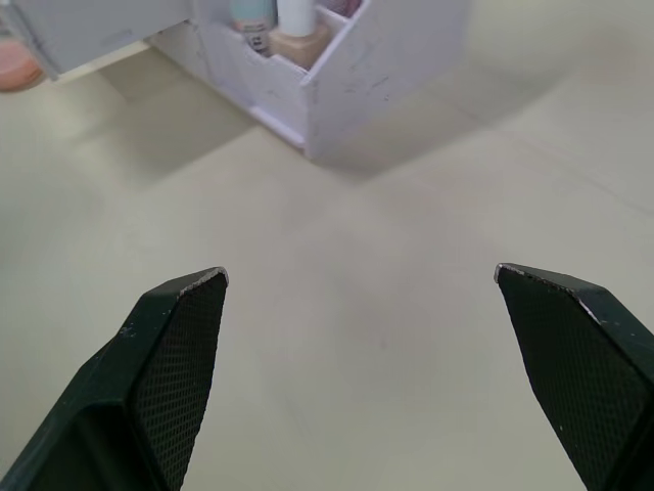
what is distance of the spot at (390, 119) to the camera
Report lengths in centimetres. about 32.6 cm
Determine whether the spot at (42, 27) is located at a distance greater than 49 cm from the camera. no
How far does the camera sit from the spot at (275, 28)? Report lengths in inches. about 11.4 in
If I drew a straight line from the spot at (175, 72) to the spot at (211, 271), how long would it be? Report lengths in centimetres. about 33.8 cm
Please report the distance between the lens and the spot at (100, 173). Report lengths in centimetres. about 29.4 cm
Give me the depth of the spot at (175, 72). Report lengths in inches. about 14.4 in
